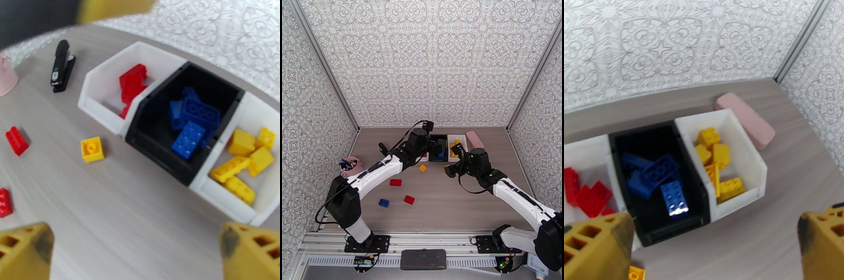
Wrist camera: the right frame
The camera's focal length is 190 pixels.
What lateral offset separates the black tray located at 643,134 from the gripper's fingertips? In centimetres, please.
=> That's 11.6 centimetres left.
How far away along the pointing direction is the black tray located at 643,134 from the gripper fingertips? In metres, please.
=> Around 0.213 metres forward.
